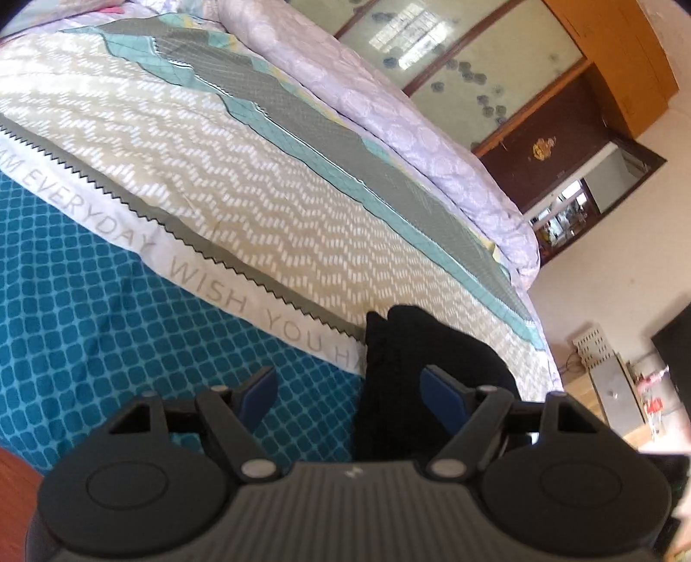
<question>Could you check if pixel [142, 387] is closer to the camera than 8 cm? Answer yes or no.</question>
<answer>No.</answer>
<question>So how far is pixel [142, 387] from pixel [480, 335]?</question>
<answer>Roughly 53.8 cm.</answer>
<question>I want to know how far pixel [562, 194] is from the camera.</question>
<answer>Roughly 269.7 cm.</answer>
<question>Give the depth of pixel [480, 335] relative to the camera.</question>
<answer>Roughly 55.5 cm.</answer>
<question>Check whether the distance from the camera to pixel [317, 302] exceeds 50 cm. Answer yes or no.</question>
<answer>No.</answer>
